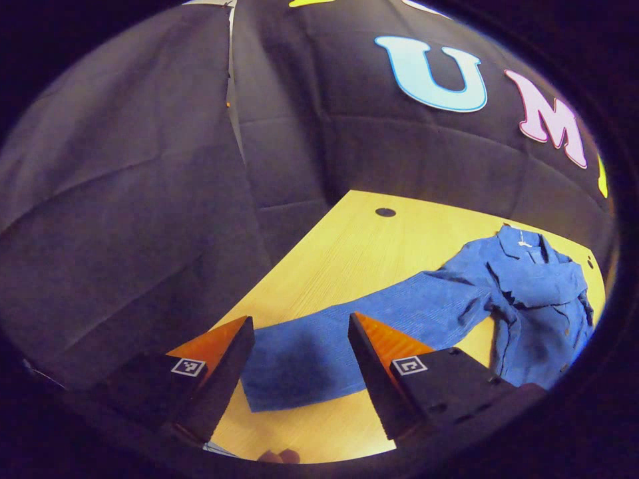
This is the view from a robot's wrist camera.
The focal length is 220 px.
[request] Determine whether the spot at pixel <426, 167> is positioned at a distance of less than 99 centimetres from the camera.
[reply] Yes.
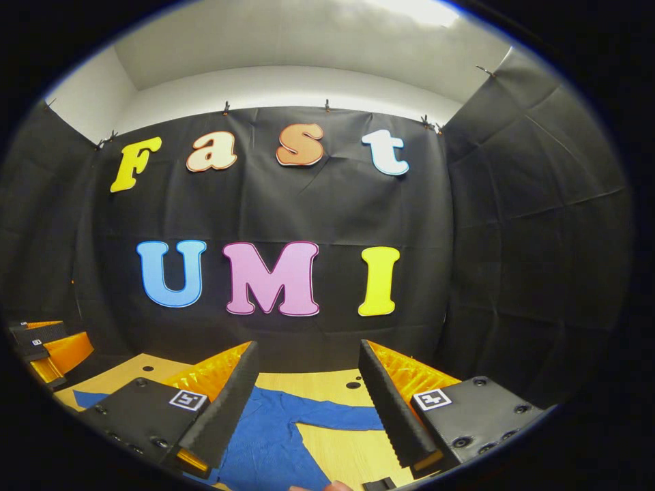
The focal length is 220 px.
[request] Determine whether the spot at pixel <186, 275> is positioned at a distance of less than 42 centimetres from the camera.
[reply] No.
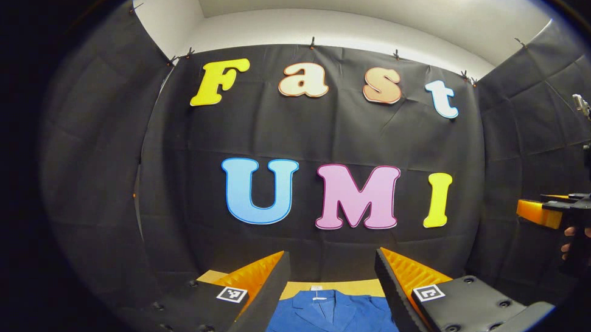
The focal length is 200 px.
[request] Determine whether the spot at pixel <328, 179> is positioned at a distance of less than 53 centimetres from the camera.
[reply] No.
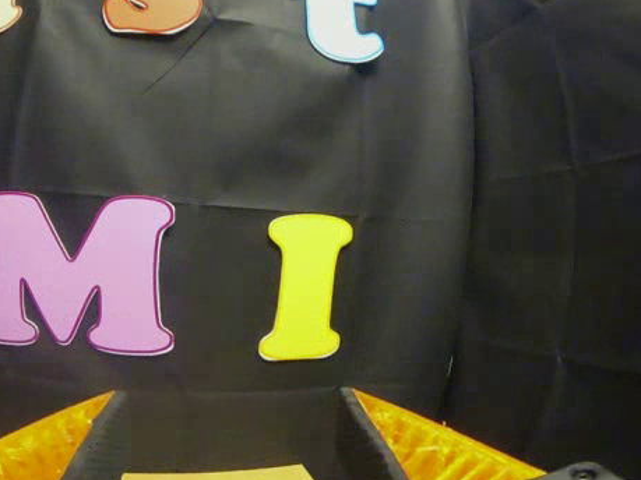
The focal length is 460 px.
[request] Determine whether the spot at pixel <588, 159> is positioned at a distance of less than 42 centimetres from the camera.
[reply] No.
